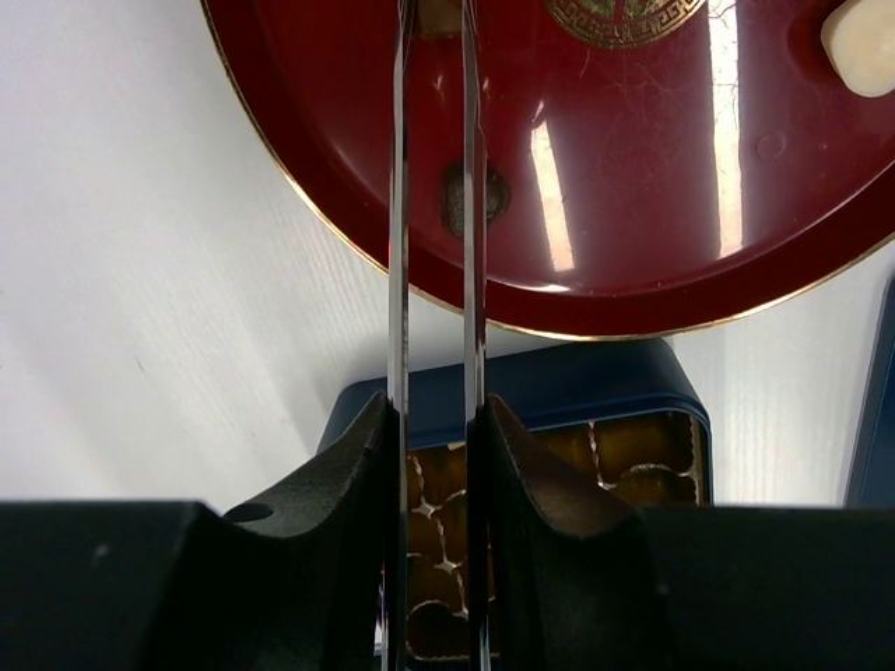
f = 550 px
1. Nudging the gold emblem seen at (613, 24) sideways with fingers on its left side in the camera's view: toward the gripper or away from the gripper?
Away from the gripper
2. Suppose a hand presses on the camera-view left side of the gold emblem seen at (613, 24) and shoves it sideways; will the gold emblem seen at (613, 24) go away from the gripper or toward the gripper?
Away from the gripper
